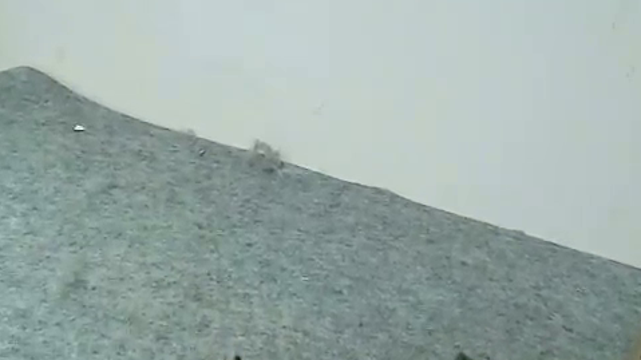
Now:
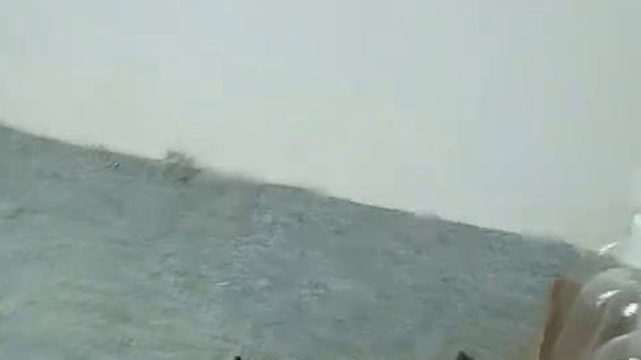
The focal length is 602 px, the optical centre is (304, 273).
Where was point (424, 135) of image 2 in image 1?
[518, 147]
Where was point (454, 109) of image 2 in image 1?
[553, 122]
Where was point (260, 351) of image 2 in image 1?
[338, 346]
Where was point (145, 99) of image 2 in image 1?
[236, 90]
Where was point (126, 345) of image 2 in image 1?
[206, 328]
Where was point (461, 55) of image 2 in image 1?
[567, 67]
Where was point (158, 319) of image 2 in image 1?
[238, 305]
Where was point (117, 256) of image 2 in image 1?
[201, 240]
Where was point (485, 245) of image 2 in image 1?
[574, 266]
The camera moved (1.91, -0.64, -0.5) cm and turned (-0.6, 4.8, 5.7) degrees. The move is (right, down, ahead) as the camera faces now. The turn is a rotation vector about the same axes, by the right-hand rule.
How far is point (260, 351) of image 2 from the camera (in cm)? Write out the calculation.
Same point in image 1: (338, 346)
Lens distortion: small
Corrected for the turn = (338, 346) rotated by (0.6, -4.8, -5.7) degrees = (294, 338)
Disparity in x = 294 - 260 = 34 px
Pixels from centre = 294 - 304 = -10 px
Depth = (focal length · move right - pixels from centre · move ahead) / disparity = (602 · 1.91 - (-10) · (-0.5)) / 34 = (1149.82 - 5) / 34 = 1144.82 / 34 = 33.7 cm
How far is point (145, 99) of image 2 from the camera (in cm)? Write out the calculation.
Same point in image 1: (236, 90)
Lens distortion: small
Corrected for the turn = (236, 90) rotated by (0.6, -4.8, -5.7) degrees = (165, 91)
Disparity in x = 165 - 145 = 20 px
Pixels from centre = 165 - 304 = -139 px
Depth = (focal length · move right - pixels from centre · move ahead) / disparity = (602 · 1.91 - (-139) · (-0.5)) / 20 = (1149.82 - 69.5) / 20 = 1080.32 / 20 = 54.0 cm
